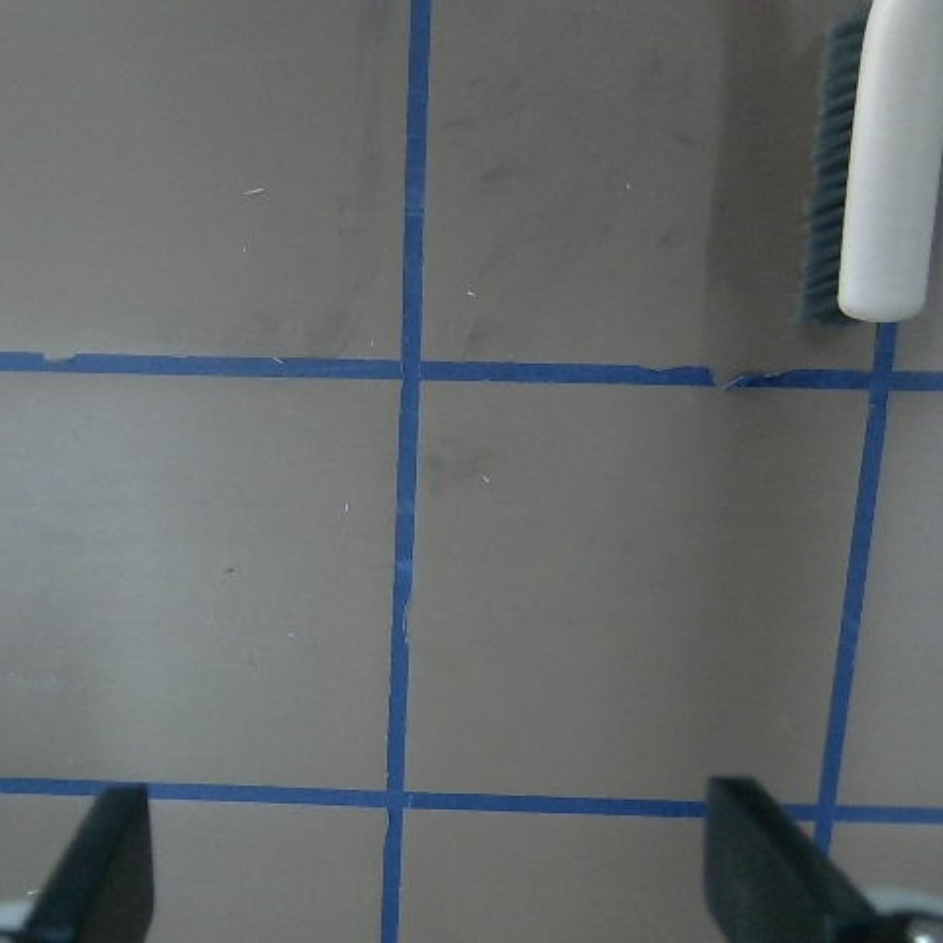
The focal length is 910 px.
fingertips → the brush handle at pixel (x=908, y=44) (inches) ... 15.3
